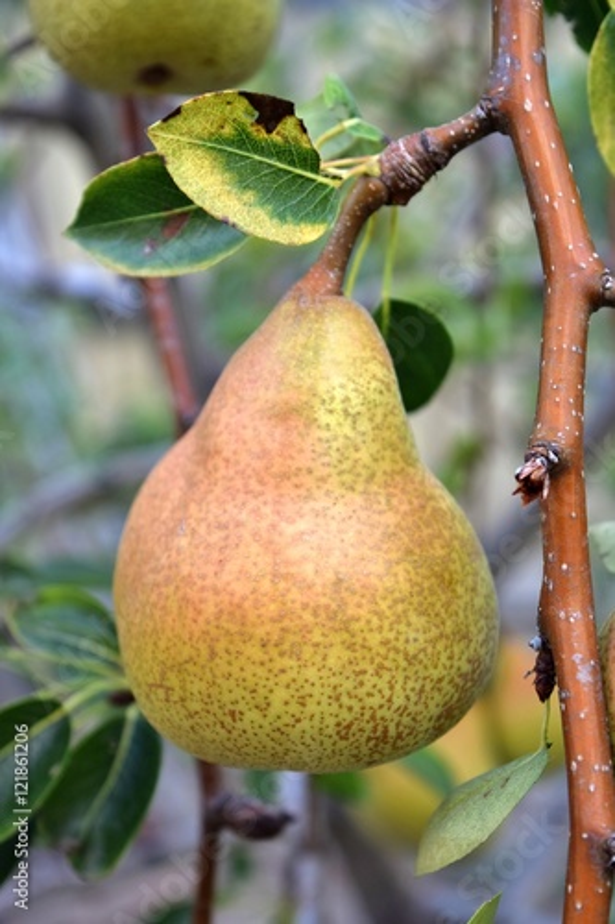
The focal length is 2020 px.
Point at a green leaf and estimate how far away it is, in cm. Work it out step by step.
Location: (248, 165)
Endpoints: (172, 113), (331, 222)
Apparent size = √((331 - 172)² + (222 - 113)²) = 193 px
Actual size ≈ 3.8 cm
Depth = focal length × actual size / apparent size = 2020 × 3.8 / 193 = 39.8 cm
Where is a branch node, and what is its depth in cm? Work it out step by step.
Location: (246, 817)
Endpoints: (207, 810), (289, 823)
Apparent size = √((289 - 207)² + (823 - 810)²) = 83 px
Actual size ≈ 2.2 cm
Depth = focal length × actual size / apparent size = 2020 × 2.2 / 83 = 53.5 cm
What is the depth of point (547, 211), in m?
0.39
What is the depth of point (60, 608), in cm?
55.9
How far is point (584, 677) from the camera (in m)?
0.36
